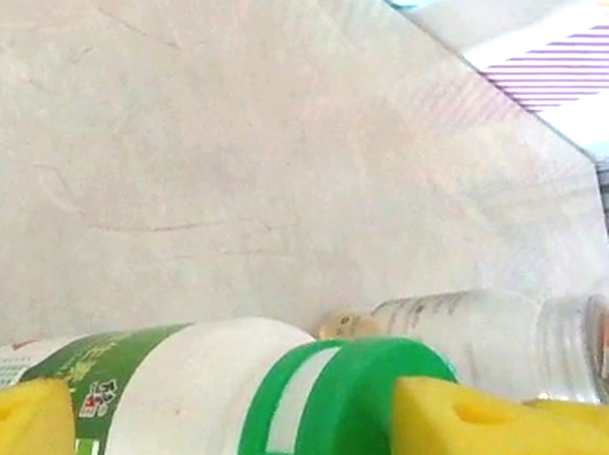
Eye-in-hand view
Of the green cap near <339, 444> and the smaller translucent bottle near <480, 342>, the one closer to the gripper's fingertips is the green cap.
